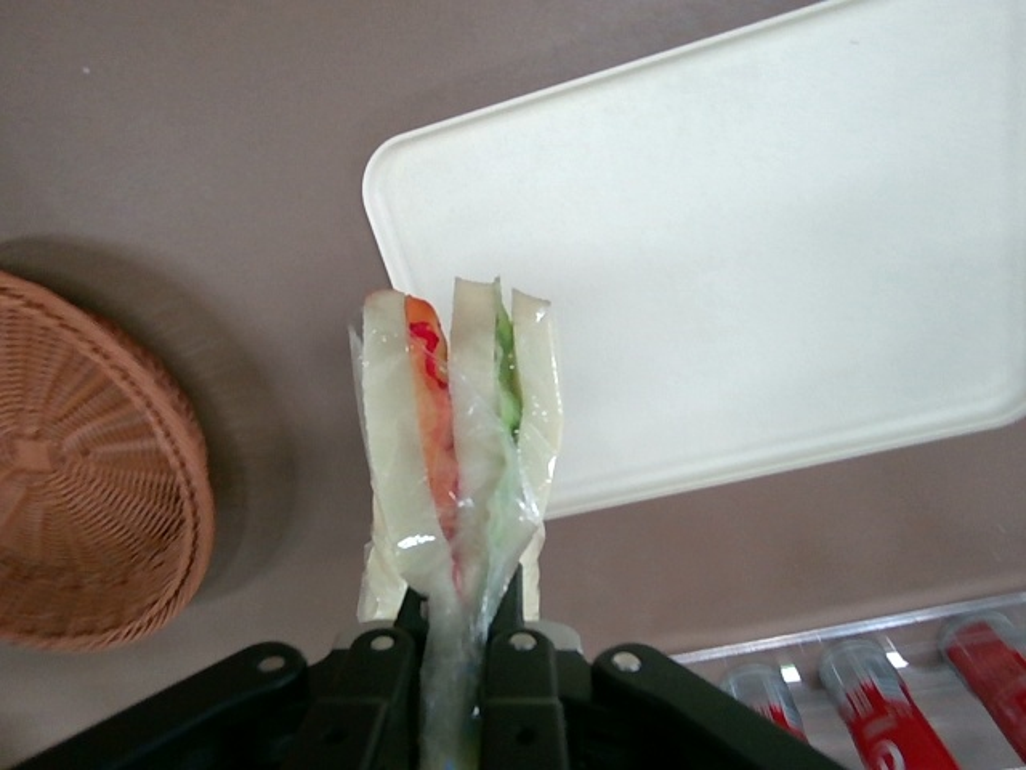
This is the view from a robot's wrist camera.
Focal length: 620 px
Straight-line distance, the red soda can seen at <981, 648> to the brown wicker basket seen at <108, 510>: 64 cm.
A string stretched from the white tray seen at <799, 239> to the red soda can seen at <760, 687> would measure 34 cm.
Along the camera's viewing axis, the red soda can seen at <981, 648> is 44 cm out.
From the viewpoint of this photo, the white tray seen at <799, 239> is 37 cm away.
